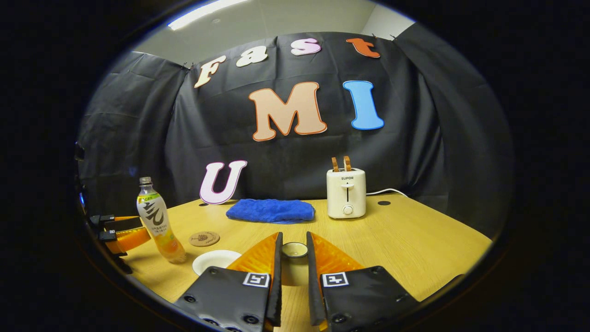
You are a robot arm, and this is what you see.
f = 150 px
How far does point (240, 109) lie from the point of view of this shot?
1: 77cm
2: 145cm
1
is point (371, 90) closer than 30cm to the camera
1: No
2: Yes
1
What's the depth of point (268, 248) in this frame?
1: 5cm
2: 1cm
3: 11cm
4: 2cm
3
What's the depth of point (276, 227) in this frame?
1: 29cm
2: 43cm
2
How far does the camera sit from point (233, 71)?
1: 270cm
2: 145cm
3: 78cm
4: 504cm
3
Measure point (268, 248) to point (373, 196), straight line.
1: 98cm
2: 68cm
2
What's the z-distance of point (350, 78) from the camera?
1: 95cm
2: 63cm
2
